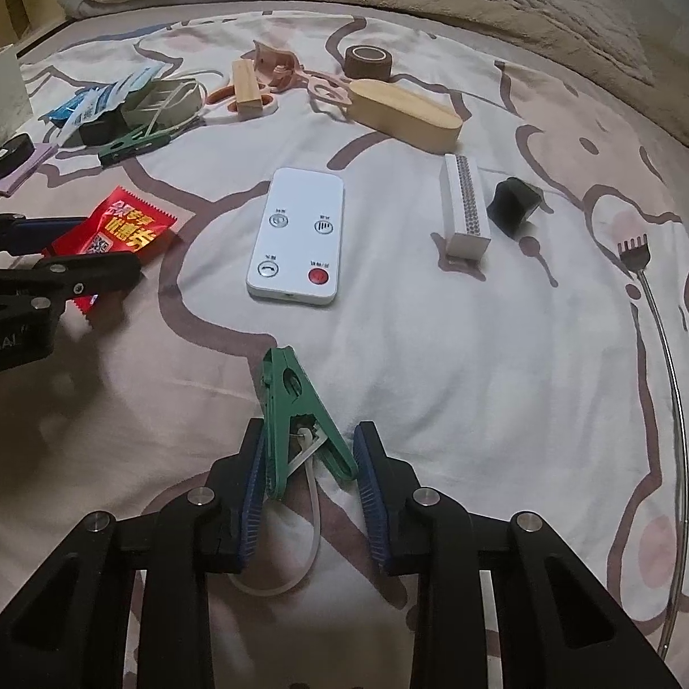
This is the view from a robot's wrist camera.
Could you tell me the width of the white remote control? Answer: In reality, the white remote control is 38 millimeters wide.
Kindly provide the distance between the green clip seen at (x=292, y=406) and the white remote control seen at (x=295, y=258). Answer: As the crow flies, the green clip seen at (x=292, y=406) to the white remote control seen at (x=295, y=258) is 71 millimeters.
